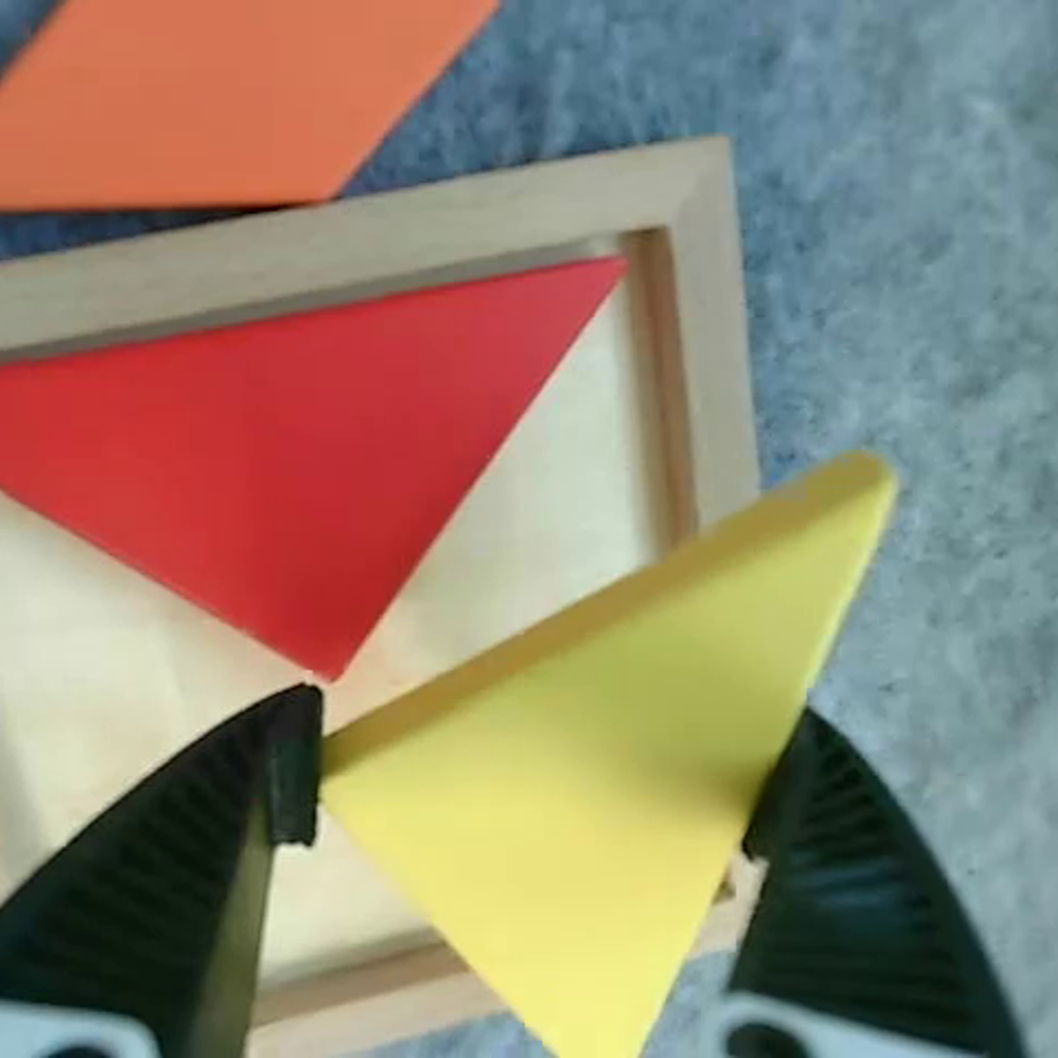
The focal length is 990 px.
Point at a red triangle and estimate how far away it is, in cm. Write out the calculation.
Position in the image: (274, 463)
Edge pixels: (237, 327), (297, 661)
Size in pixels = √((297 − 237)² + (661 − 327)²) = 339 px
Physical size ≈ 4.4 cm
Distance from the camera = focal length × physical size / size in pixels = 990 × 4.4 / 339 = 12.8 cm
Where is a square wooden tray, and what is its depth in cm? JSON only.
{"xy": [34, 673], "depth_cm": 13.2}
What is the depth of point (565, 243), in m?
0.128
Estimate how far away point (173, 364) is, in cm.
11.9
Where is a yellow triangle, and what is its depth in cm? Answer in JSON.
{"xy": [552, 794], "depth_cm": 10.7}
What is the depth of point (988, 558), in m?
0.158
